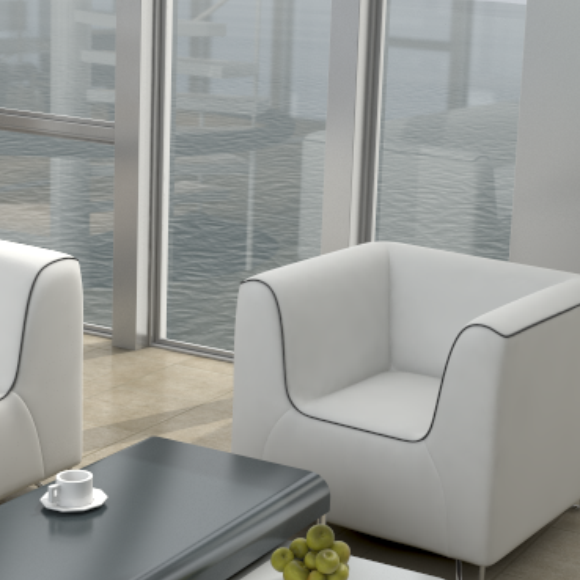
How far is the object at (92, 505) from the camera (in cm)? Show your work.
Endpoints: (40, 497), (105, 502)
Actual span ≈ 13.7 cm
Apparent span = √((105 − 40)² + (502 − 497)²) = 65 px
Focal length ≈ 1390 px
Depth = focal length × actual span ÷ apparent span = 1390 × 13.7 ÷ 65 = 293.0 cm
